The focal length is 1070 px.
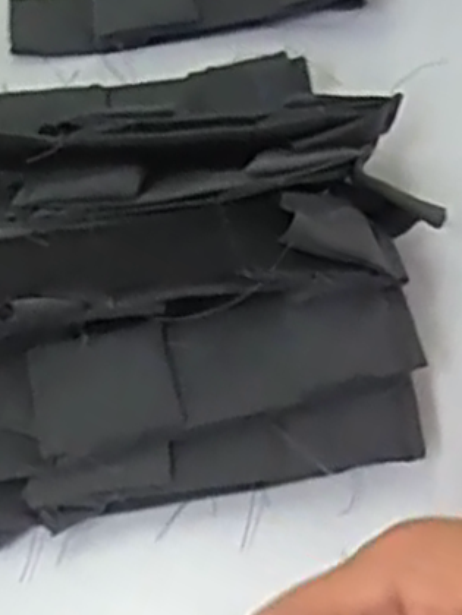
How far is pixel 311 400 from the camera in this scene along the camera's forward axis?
0.42 meters

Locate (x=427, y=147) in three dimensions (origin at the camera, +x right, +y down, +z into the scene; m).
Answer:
(0.095, -0.078, 0.513)

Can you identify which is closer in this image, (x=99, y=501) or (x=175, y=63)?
(x=99, y=501)

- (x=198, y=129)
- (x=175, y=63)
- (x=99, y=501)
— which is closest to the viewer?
(x=99, y=501)

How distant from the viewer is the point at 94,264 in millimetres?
422

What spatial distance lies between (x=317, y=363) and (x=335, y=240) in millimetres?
48

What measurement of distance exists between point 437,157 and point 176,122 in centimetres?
13.4

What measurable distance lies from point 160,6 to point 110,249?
19.3 centimetres

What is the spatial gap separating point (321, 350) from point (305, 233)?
1.80 inches

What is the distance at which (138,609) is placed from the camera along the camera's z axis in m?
0.41

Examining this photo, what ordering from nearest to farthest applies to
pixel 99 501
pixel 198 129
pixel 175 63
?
pixel 99 501
pixel 198 129
pixel 175 63

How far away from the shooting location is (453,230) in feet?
1.60

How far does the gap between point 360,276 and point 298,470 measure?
0.08 m

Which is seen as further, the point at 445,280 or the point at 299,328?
the point at 445,280

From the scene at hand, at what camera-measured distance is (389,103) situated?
463mm

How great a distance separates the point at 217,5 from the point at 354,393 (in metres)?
0.26

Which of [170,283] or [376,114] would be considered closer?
[170,283]

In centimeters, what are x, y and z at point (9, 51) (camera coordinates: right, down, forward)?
(-12.0, -13.8, 57.1)

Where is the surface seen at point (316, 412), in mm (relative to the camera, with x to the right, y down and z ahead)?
(33, 40, 418)

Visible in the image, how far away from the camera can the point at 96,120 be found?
0.46m

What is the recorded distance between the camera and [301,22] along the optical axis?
556 mm

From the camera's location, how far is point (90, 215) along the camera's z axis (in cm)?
44.2

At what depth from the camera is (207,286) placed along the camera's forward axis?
1.364ft
